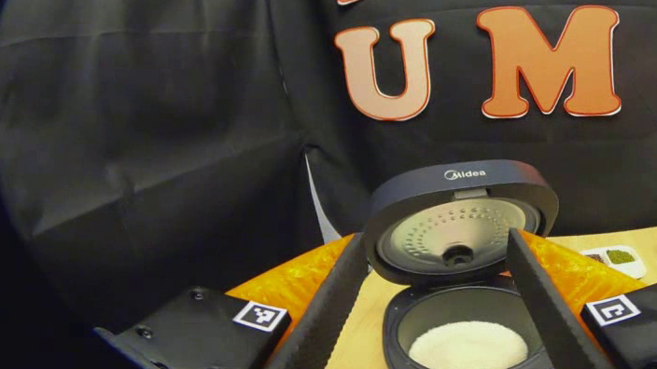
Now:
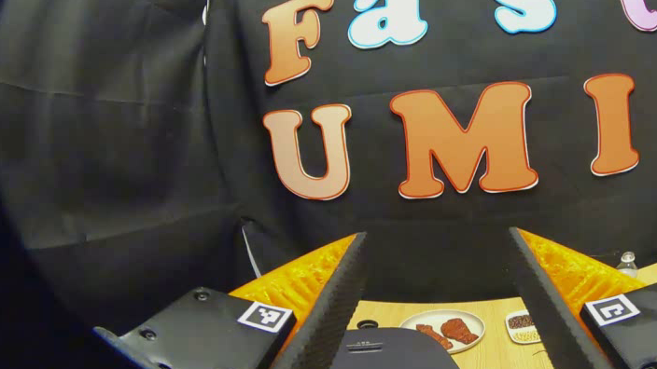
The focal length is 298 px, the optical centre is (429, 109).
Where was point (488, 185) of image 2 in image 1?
[573, 108]
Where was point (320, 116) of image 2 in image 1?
[400, 31]
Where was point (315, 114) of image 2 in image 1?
[395, 29]
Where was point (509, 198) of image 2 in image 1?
[591, 123]
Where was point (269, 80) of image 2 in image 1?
out of view
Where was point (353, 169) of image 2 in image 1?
[434, 86]
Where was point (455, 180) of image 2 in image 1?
[541, 100]
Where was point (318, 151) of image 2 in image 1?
[396, 68]
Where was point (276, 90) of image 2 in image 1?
[349, 9]
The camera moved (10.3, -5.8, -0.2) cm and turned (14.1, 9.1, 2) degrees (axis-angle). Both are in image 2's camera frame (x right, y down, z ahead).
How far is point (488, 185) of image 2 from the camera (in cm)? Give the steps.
In image 1: (573, 108)
Lens distortion: too large to triangulate
Estimated depth ≈ 72.2 cm
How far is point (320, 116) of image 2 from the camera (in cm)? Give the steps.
In image 1: (400, 31)
Lens distortion: too large to triangulate
Estimated depth ≈ 87.9 cm
